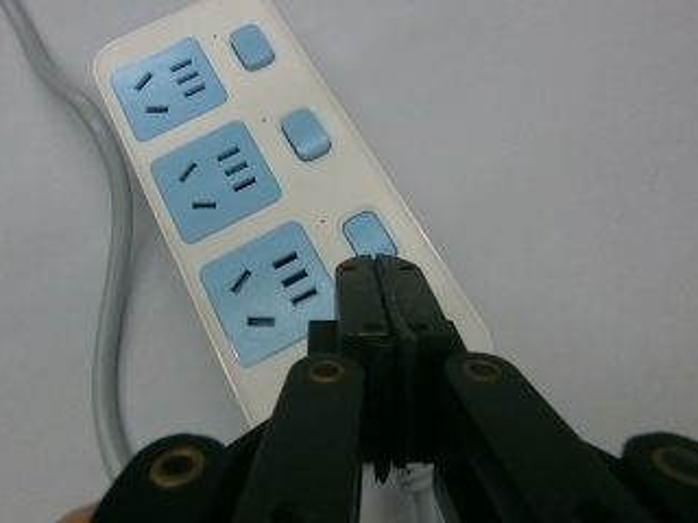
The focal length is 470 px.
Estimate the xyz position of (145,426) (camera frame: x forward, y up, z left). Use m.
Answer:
(0.154, -0.055, 0.068)

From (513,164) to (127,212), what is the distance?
0.476 feet

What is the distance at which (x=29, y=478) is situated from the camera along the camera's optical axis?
0.15 metres

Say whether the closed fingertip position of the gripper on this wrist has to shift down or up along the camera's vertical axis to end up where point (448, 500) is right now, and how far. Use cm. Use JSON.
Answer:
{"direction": "down", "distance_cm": 3.0}

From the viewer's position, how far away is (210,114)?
0.521 feet

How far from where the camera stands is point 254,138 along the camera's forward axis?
0.15m

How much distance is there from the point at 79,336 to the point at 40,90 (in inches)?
4.56

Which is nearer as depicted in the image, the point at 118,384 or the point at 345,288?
the point at 345,288

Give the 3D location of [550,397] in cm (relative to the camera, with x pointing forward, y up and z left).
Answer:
(15.4, -4.4, -6.5)

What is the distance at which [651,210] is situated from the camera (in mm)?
175

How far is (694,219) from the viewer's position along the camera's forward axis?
6.82 inches

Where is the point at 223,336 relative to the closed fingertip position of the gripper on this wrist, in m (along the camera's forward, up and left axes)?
(0.022, -0.015, 0.043)

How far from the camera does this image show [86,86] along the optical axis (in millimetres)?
200

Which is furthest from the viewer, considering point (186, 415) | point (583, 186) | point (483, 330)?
point (583, 186)

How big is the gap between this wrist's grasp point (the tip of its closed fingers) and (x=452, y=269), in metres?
0.06

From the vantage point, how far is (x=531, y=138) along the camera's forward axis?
0.610ft

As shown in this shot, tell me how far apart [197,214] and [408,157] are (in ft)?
0.28

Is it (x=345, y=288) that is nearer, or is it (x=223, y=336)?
(x=345, y=288)

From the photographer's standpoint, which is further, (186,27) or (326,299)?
(186,27)

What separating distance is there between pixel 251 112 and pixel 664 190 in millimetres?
152

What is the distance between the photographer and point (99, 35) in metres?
0.21

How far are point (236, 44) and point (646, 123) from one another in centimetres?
15.9

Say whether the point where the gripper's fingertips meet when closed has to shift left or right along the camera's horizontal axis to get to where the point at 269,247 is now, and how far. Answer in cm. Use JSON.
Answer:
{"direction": "left", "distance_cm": 3.1}

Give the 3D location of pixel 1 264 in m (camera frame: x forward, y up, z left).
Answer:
(0.175, -0.001, 0.133)

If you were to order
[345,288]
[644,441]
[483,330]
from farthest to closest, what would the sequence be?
[483,330], [345,288], [644,441]

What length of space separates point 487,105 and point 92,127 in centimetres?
14.9

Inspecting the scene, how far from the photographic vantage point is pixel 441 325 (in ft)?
0.27
